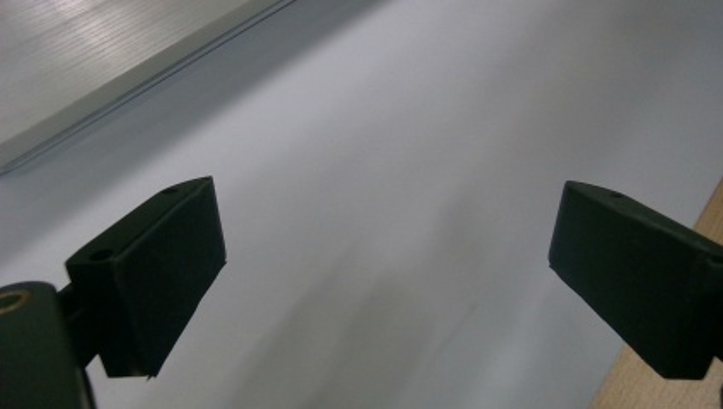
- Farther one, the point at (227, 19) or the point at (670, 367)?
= point at (227, 19)
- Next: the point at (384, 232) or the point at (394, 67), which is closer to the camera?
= point at (384, 232)
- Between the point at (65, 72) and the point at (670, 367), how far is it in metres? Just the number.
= 0.256
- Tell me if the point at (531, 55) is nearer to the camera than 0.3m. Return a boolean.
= True
